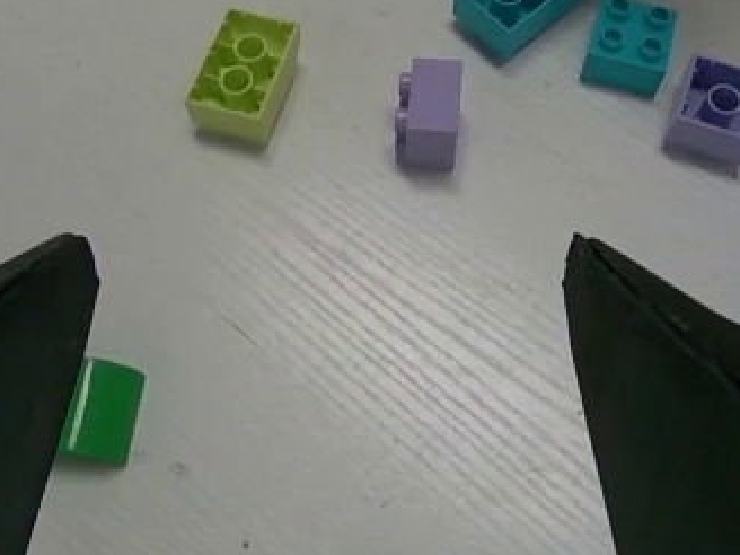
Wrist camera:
Operator: What's your best estimate of how long the green brick seen at <247, 73> is? Give it in cm. Tell me briefly.
Robot: Roughly 5.1 centimeters.
Operator: open gripper how much for the green brick seen at <247, 73>? Give it in cm. Answer in a sentence.
Robot: I'd put it at 3.6 centimeters.
Operator: Give me the range from the camera to the lilac brick seen at <427, 118>. Give it in cm. Tell me briefly.
Robot: 32.7 centimeters.
Operator: Find the true width of the lilac brick seen at <427, 118>. Give it in cm. Tell me briefly.
Robot: About 2.3 centimeters across.
Operator: depth from camera for the green brick seen at <247, 73>
Give it in cm. Answer in a sentence.
Robot: I'd say 34.9 centimeters.
